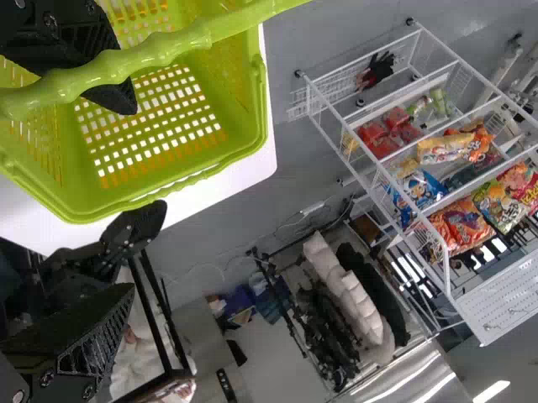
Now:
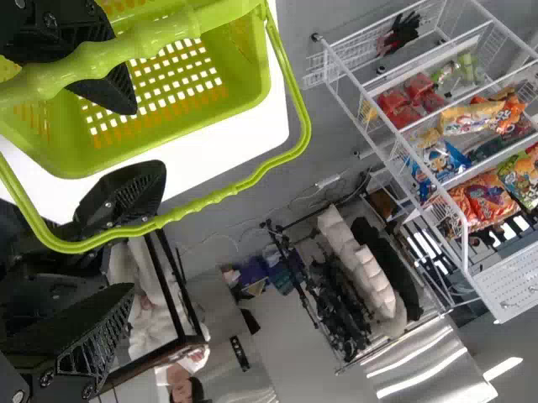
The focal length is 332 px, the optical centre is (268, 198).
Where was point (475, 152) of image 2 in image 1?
[451, 179]
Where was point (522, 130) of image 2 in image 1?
[492, 159]
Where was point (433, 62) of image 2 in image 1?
[407, 97]
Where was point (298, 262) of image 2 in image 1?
[285, 289]
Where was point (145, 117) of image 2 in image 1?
[150, 160]
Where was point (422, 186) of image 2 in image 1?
[403, 213]
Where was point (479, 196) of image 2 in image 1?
[457, 221]
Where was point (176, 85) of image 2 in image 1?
[179, 130]
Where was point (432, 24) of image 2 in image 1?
[405, 62]
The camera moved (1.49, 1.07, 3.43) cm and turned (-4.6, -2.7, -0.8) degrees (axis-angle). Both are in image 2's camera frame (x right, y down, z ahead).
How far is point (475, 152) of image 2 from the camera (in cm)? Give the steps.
In image 1: (451, 179)
Lens distortion: small
Without the rotation = (451, 179) rotated by (4.6, 2.7, 0.8) degrees = (474, 154)
Shift in y = 154 - 152 = 2 px, too small to triangulate
Depth by eye ≈ 173.2 cm
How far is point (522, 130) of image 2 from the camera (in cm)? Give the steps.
In image 1: (492, 159)
Lens distortion: small
Without the rotation = (492, 159) rotated by (4.6, 2.7, 0.8) degrees = (519, 133)
Shift in x = 519 - 522 = -3 px, too small to triangulate
Depth by eye ≈ 153.2 cm
